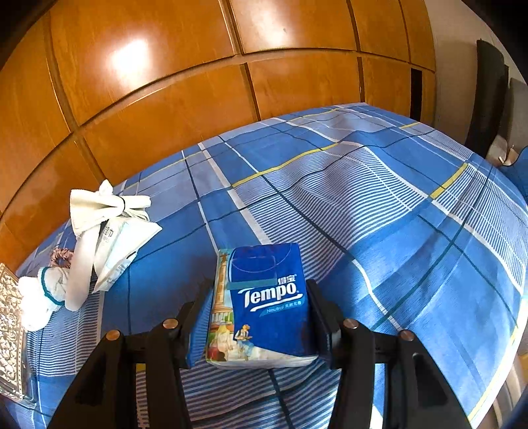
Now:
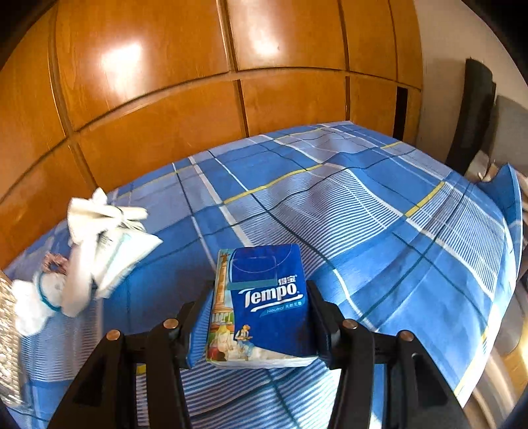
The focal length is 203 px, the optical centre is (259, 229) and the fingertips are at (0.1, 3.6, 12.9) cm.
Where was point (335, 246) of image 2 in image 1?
[355, 230]
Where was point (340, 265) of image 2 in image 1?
[361, 252]
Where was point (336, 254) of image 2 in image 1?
[357, 240]
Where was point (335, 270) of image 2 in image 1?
[354, 260]
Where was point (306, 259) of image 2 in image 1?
[321, 247]
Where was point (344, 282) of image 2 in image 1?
[366, 274]
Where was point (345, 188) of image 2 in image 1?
[364, 166]
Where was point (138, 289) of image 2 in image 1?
[139, 281]
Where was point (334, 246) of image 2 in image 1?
[354, 230]
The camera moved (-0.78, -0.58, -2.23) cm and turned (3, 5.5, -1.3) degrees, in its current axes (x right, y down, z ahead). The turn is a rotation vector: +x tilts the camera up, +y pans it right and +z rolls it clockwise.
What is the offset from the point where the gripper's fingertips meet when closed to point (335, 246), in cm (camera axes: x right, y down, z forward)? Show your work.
In image 1: (355, 230)
Lens distortion: small
Without the rotation = (355, 230) rotated by (-3, -5.5, 1.3) degrees = (332, 242)
Shift in y = 242 - 246 = -4 px, too small to triangulate
Depth by eye ≈ 16.6 cm
Right of the camera ≈ 6.5 cm
Down from the camera ≈ 1.5 cm
From the fingertips = (right, down, depth) - fingertips = (6.5, 1.5, 16.6) - (0.1, 3.6, 12.9) = (6.4, -2.1, 3.7) cm
Would the fingertips close on that exact spot? no
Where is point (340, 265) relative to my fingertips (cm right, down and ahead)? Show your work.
In image 1: (361, 252)
Lens distortion: small
Without the rotation = (361, 252) rotated by (-3, -5.5, 1.3) degrees = (338, 264)
Shift in x = 338 - 340 = -2 px, too small to triangulate
Depth by eye ≈ 15.1 cm
Right of the camera ≈ 6.4 cm
Down from the camera ≈ 2.9 cm
From the fingertips = (right, down, depth) - fingertips = (6.4, 2.9, 15.1) - (0.1, 3.6, 12.9) = (6.3, -0.7, 2.2) cm
Would the fingertips close on that exact spot? no
